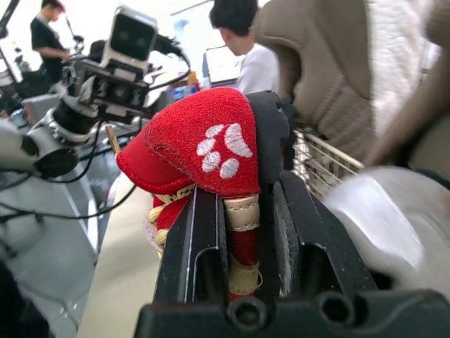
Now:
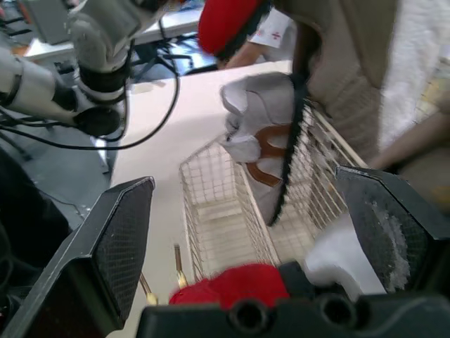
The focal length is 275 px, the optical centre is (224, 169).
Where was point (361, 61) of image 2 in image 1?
[343, 71]
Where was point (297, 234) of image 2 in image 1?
hidden
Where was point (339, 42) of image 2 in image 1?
[318, 56]
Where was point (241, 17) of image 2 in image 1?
moved
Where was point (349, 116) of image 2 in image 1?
[342, 131]
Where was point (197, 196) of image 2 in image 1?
hidden
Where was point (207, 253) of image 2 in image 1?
hidden
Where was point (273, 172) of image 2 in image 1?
moved
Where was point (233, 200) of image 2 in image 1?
hidden
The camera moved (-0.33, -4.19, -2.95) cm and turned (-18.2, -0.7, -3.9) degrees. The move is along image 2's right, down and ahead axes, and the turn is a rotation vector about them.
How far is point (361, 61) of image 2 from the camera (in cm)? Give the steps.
In image 1: (343, 71)
Lens distortion: small
With the camera's turn undone = (343, 71) rotated by (18.2, 0.7, 3.9) degrees = (381, -34)
Shift in y = -34 - 61 = -95 px
Pixels from centre = -34 - 169 = -203 px
Depth = (focal length × move down - pixels from centre × move ahead) / shift = (275 × (-4.19) - (-203) × (-2.95)) / (-95) = (-1152.25 - 598.85) / (-95) = -1751.1 / (-95) = 18.4 cm
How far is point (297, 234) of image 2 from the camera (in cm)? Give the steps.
In image 1: hidden, so can't triangulate
Estimated depth ≈ 36.9 cm
